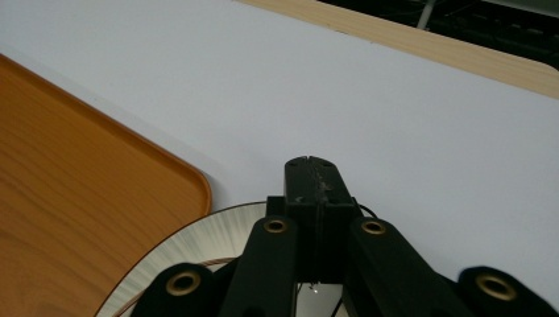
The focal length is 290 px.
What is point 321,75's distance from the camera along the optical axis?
0.29 m

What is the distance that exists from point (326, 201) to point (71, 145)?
243 millimetres

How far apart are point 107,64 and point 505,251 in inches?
15.39

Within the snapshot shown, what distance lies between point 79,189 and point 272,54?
0.22 m

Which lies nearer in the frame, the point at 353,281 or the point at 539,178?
the point at 353,281

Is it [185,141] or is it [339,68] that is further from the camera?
[339,68]

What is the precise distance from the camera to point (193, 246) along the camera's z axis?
0.16 meters

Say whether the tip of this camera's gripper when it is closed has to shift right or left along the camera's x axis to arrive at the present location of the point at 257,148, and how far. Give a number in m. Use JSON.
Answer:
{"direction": "left", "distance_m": 0.026}

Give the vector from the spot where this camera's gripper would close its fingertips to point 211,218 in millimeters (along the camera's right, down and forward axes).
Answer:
(-48, 28, 54)

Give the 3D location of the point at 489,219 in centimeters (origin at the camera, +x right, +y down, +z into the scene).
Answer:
(14.7, 4.3, 19.9)

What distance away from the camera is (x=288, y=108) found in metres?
0.26

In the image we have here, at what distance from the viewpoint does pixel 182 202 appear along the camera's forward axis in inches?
8.04

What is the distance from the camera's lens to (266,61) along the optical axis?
1.002 feet

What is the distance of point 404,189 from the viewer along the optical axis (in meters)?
0.21

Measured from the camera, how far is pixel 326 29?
1.125ft

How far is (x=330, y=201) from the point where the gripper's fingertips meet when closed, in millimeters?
28

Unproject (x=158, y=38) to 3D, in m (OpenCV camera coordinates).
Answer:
(-0.141, -0.140, 0.335)

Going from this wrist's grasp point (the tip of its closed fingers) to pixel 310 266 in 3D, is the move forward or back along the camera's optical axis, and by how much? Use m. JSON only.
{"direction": "back", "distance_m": 0.029}

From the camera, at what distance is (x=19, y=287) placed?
0.568 ft

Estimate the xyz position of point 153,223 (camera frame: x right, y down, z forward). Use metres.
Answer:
(-0.086, 0.045, 0.195)

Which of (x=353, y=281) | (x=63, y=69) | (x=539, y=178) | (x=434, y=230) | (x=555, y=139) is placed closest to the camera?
(x=353, y=281)

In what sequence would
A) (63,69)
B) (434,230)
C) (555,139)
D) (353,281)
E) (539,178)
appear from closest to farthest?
(353,281) → (434,230) → (539,178) → (555,139) → (63,69)

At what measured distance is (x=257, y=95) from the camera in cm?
27.4

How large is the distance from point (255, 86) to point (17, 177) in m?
0.21

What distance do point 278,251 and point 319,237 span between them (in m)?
0.02

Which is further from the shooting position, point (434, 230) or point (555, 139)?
point (555, 139)

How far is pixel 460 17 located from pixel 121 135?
2.04m
